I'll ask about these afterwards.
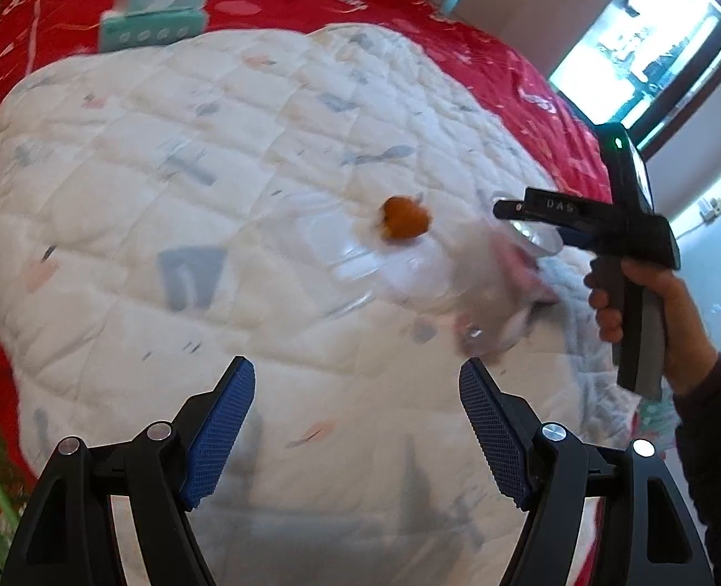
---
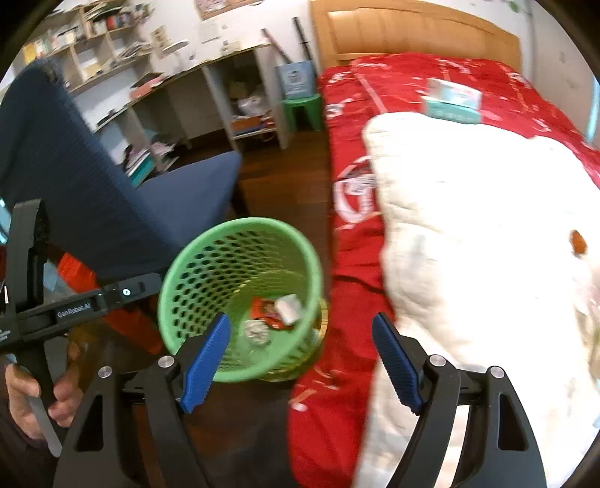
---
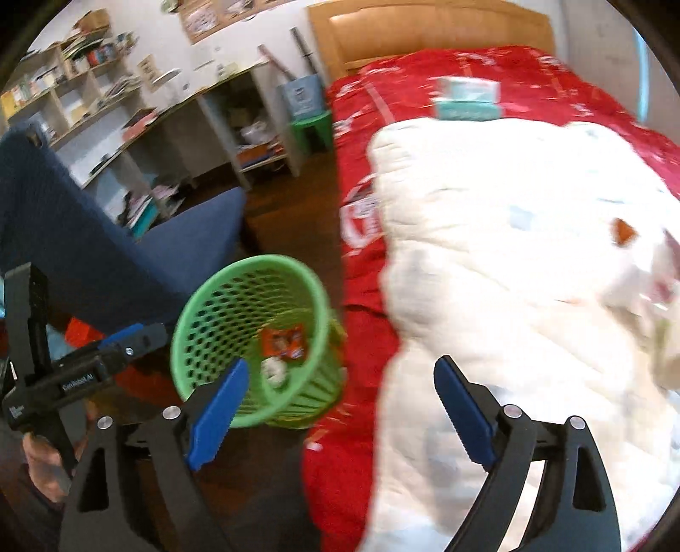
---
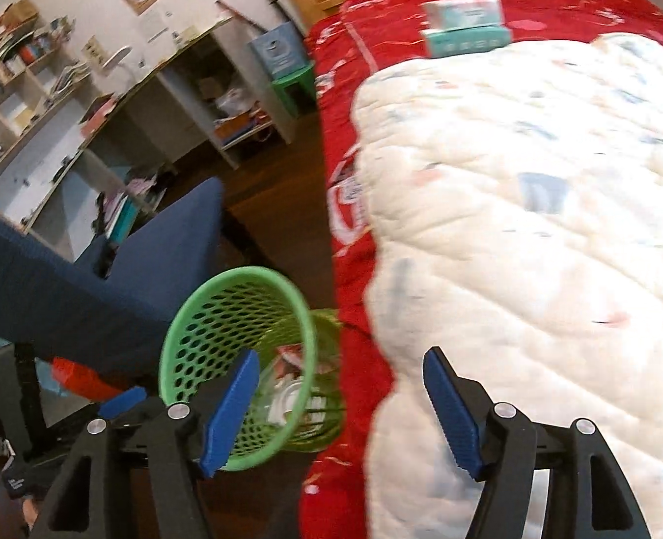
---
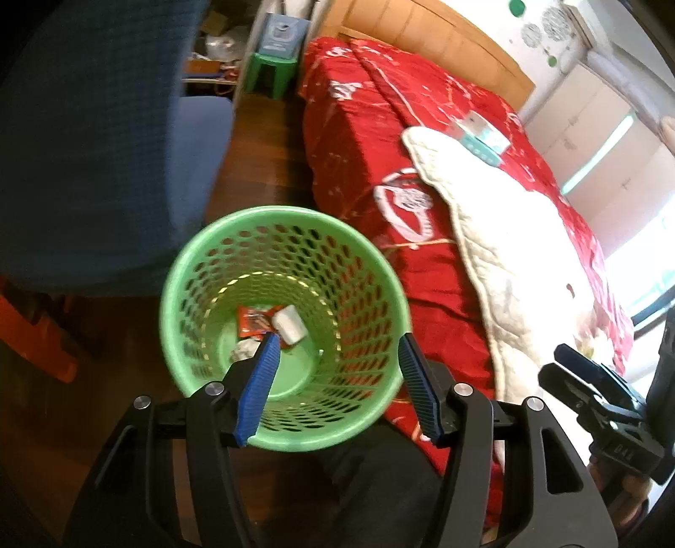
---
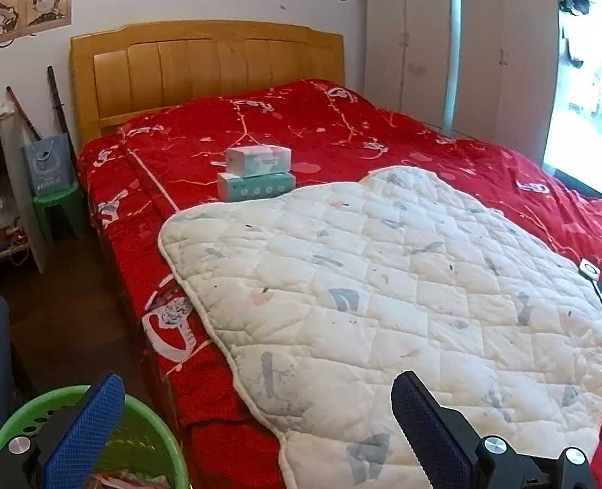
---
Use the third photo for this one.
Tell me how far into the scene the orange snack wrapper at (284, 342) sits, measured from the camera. Roughly 53 centimeters from the viewpoint.
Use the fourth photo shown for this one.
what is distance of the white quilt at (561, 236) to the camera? 16 centimeters from the camera.
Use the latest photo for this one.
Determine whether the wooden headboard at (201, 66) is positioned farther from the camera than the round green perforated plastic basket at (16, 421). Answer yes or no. yes
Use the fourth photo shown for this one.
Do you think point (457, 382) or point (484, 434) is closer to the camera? Looks like point (484, 434).
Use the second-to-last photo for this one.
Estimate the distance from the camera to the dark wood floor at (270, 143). It's roughly 108 centimeters from the lens.
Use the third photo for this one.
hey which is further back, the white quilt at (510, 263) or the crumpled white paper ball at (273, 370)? The crumpled white paper ball is further.
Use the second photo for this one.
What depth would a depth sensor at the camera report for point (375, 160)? Estimated at 35 centimeters.
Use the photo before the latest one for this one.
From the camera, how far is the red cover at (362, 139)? Depth: 51 centimeters.
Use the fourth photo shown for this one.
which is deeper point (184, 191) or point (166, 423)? It would be point (184, 191).
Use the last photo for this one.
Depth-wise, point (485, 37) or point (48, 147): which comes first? Going with point (48, 147).
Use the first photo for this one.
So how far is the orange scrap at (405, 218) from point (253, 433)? Estimated: 20 centimeters.
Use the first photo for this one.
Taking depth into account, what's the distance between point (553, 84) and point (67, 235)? Roughly 217 centimeters in a straight line.
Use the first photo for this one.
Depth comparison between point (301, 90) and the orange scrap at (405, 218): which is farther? Point (301, 90) lies farther out.
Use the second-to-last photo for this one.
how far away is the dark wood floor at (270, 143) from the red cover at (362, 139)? About 75 centimeters, straight-line.
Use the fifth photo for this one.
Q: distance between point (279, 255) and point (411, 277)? Looks like 19 centimeters.
